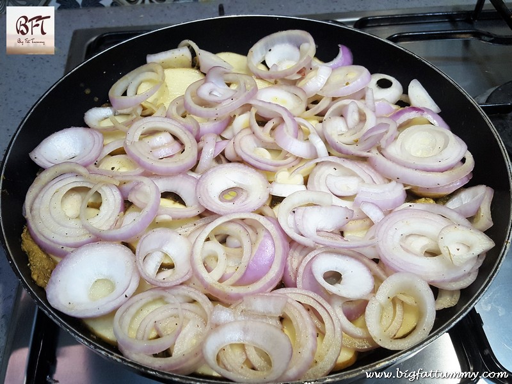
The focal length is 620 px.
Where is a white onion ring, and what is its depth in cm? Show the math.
Pixel: (86, 276)
Edge pixels: (48, 300), (134, 260)
Size in pixels = √((134 - 48)² + (300 - 260)²) = 95 px
True size ≈ 5.0 cm
Distance from the camera = focal length × true size / size in pixels = 620 × 5.0 / 95 = 32.6 cm
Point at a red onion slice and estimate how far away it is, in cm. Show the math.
Pixel: (420, 242)
Edge pixels: (380, 221), (467, 271)
Size in pixels = √((467 - 380)² + (271 - 221)²) = 100 px
True size ≈ 5.5 cm
Distance from the camera = focal length × true size / size in pixels = 620 × 5.5 / 100 = 34.1 cm
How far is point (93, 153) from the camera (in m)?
0.38
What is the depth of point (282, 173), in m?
0.38
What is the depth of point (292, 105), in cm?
40.7
